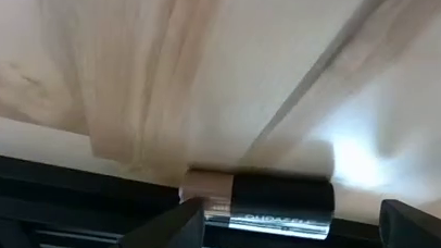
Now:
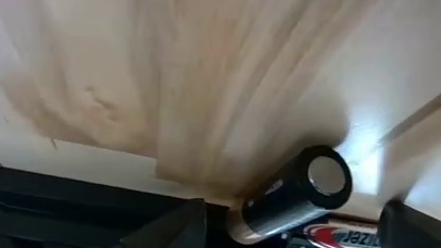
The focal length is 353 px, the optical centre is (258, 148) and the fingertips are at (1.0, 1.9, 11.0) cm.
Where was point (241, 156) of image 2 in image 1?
[162, 133]
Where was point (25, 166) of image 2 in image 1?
out of view
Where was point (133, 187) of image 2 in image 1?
[72, 166]
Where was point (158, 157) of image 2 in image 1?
[90, 134]
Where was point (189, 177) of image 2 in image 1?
[123, 156]
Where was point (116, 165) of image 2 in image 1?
[54, 143]
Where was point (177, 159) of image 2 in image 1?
[108, 137]
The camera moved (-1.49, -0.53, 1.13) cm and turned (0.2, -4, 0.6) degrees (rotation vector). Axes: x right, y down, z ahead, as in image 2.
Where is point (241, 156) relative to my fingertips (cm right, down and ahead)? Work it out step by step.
Match in image 1: (162, 133)
Lens distortion: small
Corrected for the turn = (162, 133) rotated by (-0.2, 4, -0.6) degrees = (188, 135)
Parallax in x = 188 − 241 = -53 px
Pixels from centre = 188 − 258 = -70 px
Depth = (focal length × move right − pixels from centre × move ahead) / parallax = (353 × (-1.49) − (-70) × 1.13) / (-53) = (-525.97 − (-79.1)) / (-53) = -446.87 / (-53) = 8.4 cm
Right of the camera = (x − centre x) × depth / focal length = (241 − 258) × 8.4 / 353 = -0.4 cm
Down from the camera = (y − centre y) × depth / focal length = (156 − 148) × 8.4 / 353 = 0.2 cm
Offset = (right, down, depth) − fingertips = (-0.4, 0.2, 8.4) − (1.0, 1.9, 11.0) = (-1.4, -1.7, -2.6) cm
Is that point where the fingertips would close? no
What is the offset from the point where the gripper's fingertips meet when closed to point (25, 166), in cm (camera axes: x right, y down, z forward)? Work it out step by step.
Match in image 1: out of view, so can't triangulate
Depth by eye ≈ 10.9 cm
Right of the camera = (x − centre x) × depth / focal length = (25 − 258) × 10.9 / 353 = -7.2 cm
Down from the camera = (y − centre y) × depth / focal length = (166 − 148) × 10.9 / 353 = 0.6 cm
Offset = (right, down, depth) − fingertips = (-7.2, 0.6, 10.9) − (1.0, 1.9, 11.0) = (-8.2, -1.3, -0.1) cm
Is that point where the fingertips would close? no
